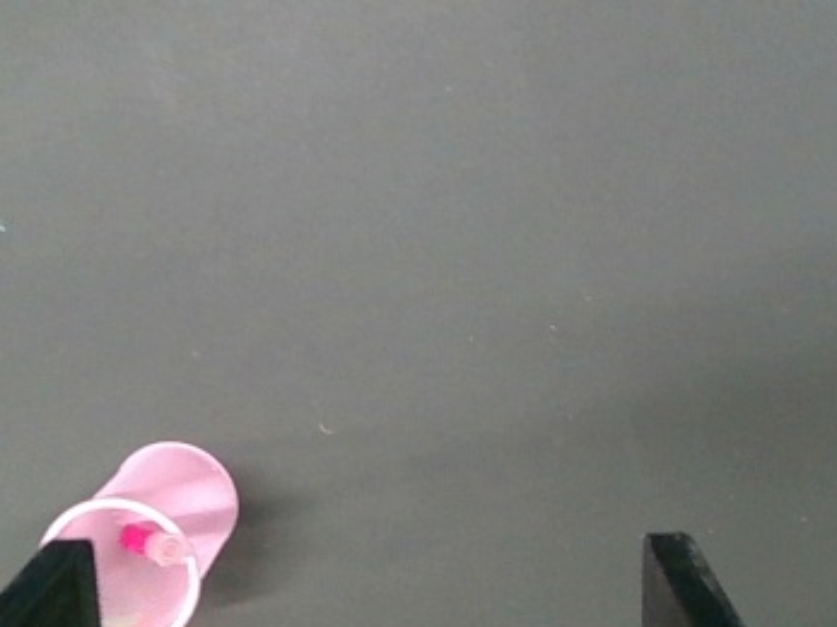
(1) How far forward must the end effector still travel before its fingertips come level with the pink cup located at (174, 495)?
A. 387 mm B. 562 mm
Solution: A.
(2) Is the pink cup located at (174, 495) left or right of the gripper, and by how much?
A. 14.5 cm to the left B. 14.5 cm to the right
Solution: A.
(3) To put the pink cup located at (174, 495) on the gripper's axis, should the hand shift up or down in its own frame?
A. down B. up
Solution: A.
